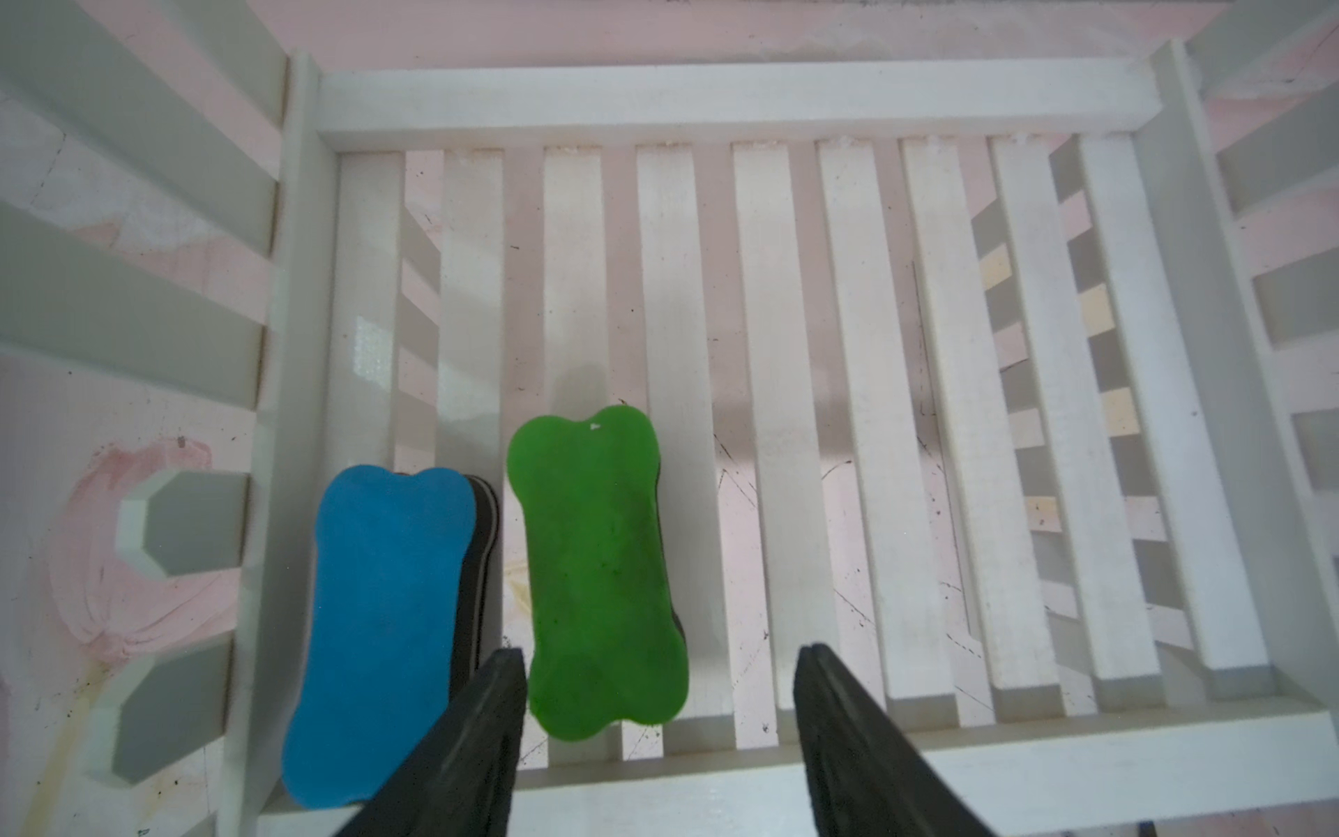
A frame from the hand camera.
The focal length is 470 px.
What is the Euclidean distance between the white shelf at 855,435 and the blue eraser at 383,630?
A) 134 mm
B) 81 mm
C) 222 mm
A
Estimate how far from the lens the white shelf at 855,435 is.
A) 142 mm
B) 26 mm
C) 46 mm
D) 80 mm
A
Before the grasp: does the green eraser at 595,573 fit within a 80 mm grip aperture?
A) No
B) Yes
B
